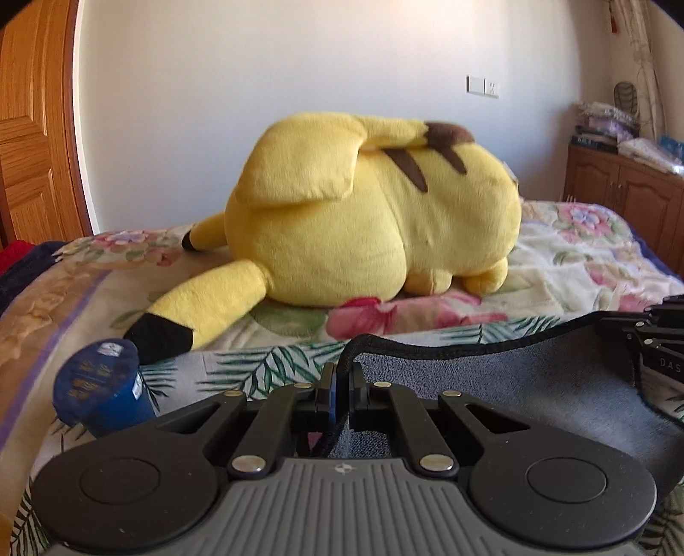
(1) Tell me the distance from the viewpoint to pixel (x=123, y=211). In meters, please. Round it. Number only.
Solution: 1.18
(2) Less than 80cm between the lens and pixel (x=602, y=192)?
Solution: No.
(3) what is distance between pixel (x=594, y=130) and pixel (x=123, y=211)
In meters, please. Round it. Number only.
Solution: 2.28
